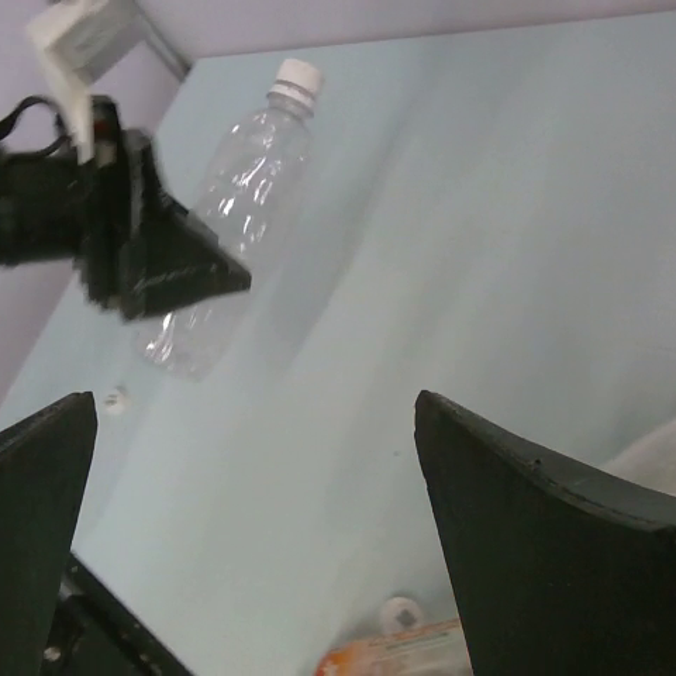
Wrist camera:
### Horizontal alignment with the white cap at [300, 80] requires moving which way, left or right? Answer in a sentence.
Relative to my fingers, the white cap at [300, 80] is on my right.

### Estimate the distance from the camera to the white cap at [300, 80]. Answer in a sentence.
The camera sees the white cap at [300, 80] at a depth of 35.6cm.

### How far ahead, along the approach direction, is the labelled bottle at [249, 197] from the gripper fingers? Answer in a sentence.
The approach depth from the fingertips to the labelled bottle at [249, 197] is about 21.0cm.

### teleop check: sideways distance from claw to the labelled bottle at [249, 197]? Answer in a sentence.
The TCP must translate sideways to align with the labelled bottle at [249, 197], by 0.4cm to the left.

